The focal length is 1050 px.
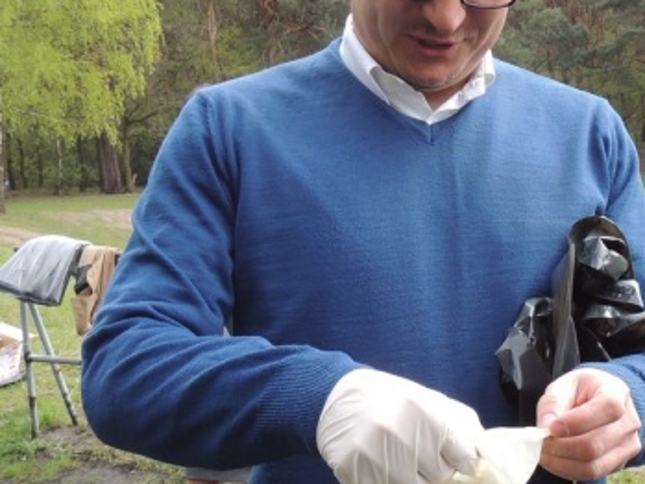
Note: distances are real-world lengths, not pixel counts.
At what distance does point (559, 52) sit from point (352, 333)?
48260 mm

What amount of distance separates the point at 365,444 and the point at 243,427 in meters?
0.15

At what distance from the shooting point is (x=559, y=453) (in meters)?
1.30

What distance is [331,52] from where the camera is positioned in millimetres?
1627

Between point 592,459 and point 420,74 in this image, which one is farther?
point 420,74

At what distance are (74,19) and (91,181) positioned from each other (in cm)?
2774

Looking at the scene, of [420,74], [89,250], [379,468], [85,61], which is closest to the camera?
[379,468]

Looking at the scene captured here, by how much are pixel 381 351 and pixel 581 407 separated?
280 millimetres

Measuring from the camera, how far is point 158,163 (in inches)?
57.1

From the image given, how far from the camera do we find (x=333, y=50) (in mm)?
1638

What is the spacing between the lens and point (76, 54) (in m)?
32.6

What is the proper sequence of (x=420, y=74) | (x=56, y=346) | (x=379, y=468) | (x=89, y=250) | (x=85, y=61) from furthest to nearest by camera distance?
1. (x=85, y=61)
2. (x=56, y=346)
3. (x=89, y=250)
4. (x=420, y=74)
5. (x=379, y=468)

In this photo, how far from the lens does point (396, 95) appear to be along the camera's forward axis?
1529 millimetres

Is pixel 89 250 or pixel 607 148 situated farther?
pixel 89 250

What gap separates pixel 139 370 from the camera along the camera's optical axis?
1.29m

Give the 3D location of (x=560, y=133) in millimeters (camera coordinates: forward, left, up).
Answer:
(1617, -375, 170)

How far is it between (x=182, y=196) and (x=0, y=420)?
690 cm

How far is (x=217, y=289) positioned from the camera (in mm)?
1409

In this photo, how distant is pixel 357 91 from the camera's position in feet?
5.09

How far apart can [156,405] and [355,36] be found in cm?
63

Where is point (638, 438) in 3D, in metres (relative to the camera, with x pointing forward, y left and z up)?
(1.34, -0.41, -0.26)

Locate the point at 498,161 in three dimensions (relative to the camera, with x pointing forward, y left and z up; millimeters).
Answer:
(1516, -258, 118)

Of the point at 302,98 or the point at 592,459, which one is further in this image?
the point at 302,98
